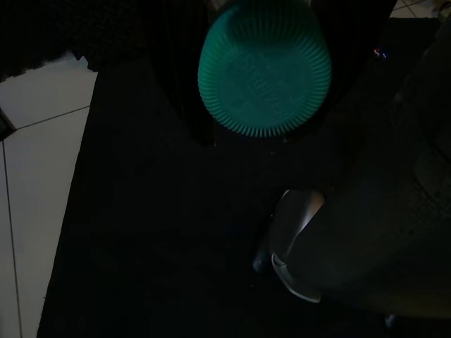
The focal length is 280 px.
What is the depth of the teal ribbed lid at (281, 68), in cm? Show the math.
True span ≈ 3.2 cm
Endpoints: (199, 68), (330, 68)
Span in the image = 330 - 199 = 131 px
Depth = focal length × true span / span in the image = 280 × 3.2 / 131 = 6.8 cm
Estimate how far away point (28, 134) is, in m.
0.69
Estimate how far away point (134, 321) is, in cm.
52.3
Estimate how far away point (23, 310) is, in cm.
53.7
